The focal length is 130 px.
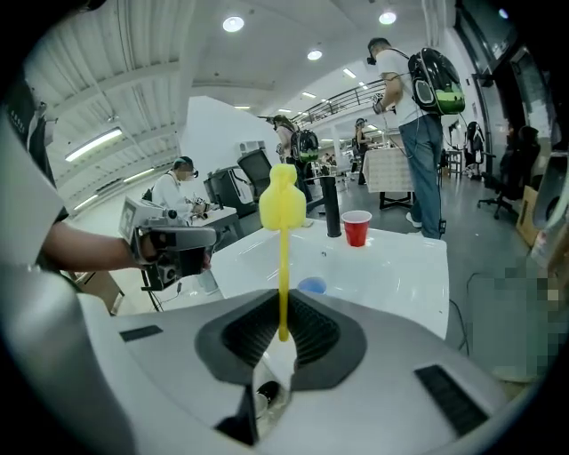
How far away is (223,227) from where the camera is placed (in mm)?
1169

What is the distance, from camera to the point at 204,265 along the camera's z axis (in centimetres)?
19.8

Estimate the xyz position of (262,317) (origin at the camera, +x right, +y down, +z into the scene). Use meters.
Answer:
(-0.014, 0.064, 0.080)

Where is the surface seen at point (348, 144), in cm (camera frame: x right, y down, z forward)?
(239.1, -298.9, 430.1)

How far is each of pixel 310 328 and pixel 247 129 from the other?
15.777 ft

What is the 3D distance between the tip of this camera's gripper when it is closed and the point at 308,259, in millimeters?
267

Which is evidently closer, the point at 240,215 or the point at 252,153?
the point at 252,153

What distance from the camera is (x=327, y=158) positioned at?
14.837ft

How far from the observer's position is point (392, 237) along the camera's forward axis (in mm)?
302

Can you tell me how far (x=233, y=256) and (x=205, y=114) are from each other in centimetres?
402.2

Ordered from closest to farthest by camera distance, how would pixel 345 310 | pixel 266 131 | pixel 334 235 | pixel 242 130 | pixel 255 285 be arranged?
pixel 345 310 < pixel 255 285 < pixel 334 235 < pixel 242 130 < pixel 266 131

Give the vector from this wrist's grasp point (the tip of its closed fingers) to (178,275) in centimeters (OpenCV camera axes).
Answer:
(-17.2, 3.3, 7.8)

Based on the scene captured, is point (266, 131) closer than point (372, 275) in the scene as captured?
No

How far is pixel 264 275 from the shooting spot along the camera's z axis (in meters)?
0.336

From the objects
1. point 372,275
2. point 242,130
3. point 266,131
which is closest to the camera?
point 372,275

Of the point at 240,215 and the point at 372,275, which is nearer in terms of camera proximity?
the point at 372,275

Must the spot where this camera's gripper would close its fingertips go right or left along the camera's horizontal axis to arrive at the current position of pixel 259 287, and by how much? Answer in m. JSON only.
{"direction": "left", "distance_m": 0.052}

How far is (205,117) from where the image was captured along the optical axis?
2.569m

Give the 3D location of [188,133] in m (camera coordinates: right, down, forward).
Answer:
(-2.177, -2.082, 2.346)

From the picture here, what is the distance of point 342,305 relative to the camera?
0.073m

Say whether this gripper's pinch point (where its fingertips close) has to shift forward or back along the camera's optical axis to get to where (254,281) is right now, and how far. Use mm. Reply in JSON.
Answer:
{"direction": "forward", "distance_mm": 218}

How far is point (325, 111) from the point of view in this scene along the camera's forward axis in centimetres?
448.7

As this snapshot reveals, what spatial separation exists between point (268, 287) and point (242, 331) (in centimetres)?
25.0

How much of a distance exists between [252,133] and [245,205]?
2.663m

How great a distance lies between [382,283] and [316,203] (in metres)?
0.241

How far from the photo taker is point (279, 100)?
3.719 metres

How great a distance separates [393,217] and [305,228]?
1.443 m
